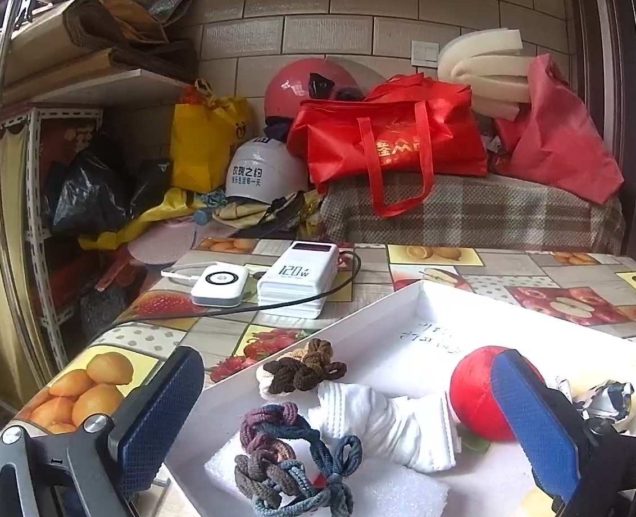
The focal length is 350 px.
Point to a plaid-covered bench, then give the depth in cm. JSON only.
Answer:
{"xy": [464, 211], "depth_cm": 67.5}

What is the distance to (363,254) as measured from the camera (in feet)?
1.83

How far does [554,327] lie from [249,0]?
46.24 inches

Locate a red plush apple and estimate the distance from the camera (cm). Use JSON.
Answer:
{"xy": [475, 391], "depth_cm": 18.2}

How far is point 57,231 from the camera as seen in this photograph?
2.397 feet

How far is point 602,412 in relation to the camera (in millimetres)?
147

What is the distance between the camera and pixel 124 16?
1.900 feet

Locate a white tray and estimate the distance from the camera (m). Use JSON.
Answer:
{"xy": [425, 307], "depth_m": 0.354}

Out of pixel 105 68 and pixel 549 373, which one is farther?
pixel 105 68

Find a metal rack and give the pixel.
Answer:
(36,199)

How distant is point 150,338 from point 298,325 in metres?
0.15

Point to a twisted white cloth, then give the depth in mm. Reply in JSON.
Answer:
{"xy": [396, 425], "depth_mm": 171}

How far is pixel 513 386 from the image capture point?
0.09 metres

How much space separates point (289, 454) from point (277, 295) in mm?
232

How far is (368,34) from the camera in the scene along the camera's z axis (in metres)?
0.88

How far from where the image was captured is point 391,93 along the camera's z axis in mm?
687

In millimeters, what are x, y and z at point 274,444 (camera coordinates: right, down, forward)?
(-21, 85, 142)

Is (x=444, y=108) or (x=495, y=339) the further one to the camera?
(x=444, y=108)

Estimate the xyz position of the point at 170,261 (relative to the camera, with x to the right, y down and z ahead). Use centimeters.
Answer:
(-32.5, 0.6, 71.5)

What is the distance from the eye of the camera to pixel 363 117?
66.4 centimetres

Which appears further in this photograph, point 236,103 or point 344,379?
point 236,103

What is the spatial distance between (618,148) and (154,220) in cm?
122.6
